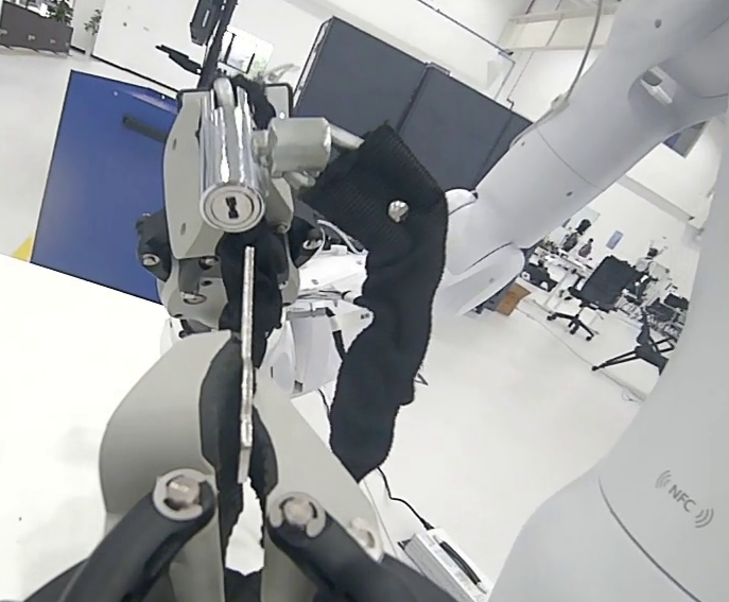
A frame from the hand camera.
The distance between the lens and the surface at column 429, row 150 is 4.31 m.
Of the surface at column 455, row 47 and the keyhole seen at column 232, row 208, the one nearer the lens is the keyhole seen at column 232, row 208.
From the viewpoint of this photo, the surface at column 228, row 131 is 0.18 m away.
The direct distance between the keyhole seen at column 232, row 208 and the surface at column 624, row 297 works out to 6.73 m.
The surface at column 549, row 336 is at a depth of 5.49 m.
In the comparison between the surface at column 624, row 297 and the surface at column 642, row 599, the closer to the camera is the surface at column 642, row 599.
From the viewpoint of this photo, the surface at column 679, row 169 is 6.54 m away.
